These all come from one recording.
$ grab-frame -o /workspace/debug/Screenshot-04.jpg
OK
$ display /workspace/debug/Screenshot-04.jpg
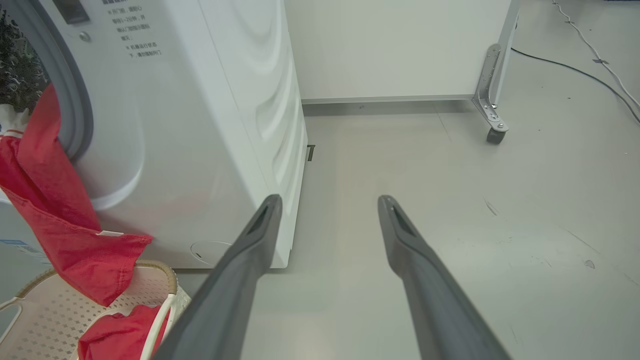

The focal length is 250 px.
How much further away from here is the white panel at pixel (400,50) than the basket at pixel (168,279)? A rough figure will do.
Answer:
0.35 m
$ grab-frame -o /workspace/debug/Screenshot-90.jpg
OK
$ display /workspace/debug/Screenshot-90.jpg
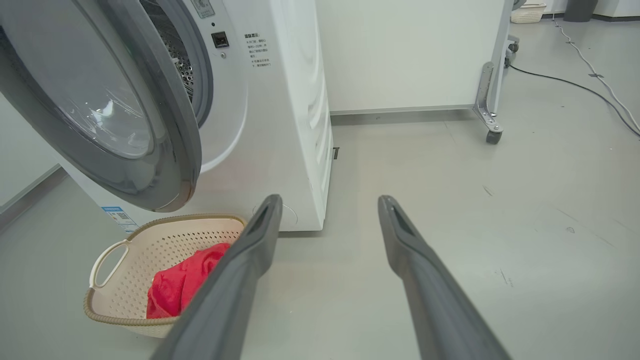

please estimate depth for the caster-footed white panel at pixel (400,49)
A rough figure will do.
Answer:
0.81 m
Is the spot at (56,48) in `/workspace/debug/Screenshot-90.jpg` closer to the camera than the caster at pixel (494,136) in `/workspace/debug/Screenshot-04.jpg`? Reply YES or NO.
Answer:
YES
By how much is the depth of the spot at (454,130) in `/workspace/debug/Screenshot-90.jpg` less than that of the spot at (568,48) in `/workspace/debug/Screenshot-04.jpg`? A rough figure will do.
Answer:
0.23 m
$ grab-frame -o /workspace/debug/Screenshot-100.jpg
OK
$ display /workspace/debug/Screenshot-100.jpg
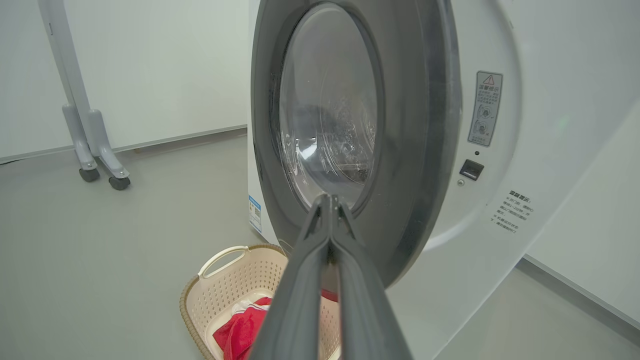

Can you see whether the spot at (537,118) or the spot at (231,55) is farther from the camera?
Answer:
The spot at (231,55)
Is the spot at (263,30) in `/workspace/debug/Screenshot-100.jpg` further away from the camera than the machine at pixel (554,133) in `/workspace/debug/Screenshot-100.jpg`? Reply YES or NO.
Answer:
YES
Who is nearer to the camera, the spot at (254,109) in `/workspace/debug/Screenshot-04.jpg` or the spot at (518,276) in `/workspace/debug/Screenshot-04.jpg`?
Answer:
The spot at (254,109) in `/workspace/debug/Screenshot-04.jpg`
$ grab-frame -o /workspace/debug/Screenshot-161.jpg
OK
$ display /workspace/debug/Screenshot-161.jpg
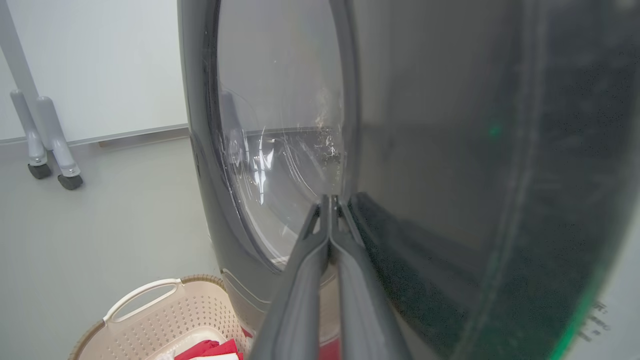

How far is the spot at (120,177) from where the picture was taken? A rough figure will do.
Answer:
0.77 m
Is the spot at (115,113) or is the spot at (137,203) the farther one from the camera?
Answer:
The spot at (115,113)
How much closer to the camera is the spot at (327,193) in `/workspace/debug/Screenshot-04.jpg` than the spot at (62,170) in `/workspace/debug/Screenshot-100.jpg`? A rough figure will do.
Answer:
0.26 m
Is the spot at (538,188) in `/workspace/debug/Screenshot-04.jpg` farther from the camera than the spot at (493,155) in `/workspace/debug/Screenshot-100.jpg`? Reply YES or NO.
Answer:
YES
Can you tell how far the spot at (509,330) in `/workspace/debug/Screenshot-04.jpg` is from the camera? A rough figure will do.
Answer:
0.37 m
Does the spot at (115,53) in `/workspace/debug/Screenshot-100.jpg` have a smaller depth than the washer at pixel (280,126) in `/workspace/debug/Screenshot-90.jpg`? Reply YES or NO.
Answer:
NO
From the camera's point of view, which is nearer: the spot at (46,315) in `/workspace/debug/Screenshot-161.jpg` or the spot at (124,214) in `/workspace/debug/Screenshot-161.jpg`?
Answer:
The spot at (46,315) in `/workspace/debug/Screenshot-161.jpg`
